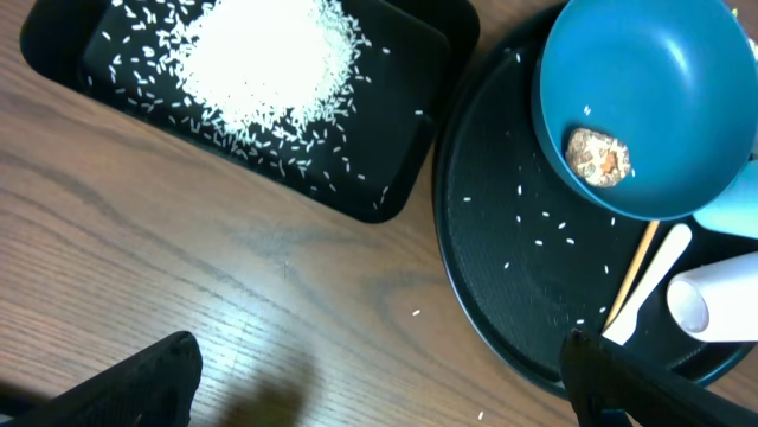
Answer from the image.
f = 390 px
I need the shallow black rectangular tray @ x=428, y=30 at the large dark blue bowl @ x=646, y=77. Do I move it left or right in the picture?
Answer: Right
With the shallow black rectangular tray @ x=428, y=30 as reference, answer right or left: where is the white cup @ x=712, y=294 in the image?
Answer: Right
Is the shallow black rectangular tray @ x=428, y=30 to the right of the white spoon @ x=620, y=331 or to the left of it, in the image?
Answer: Left
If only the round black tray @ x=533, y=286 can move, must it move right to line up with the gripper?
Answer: No
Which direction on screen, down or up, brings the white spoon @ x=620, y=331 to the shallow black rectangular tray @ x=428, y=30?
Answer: Up
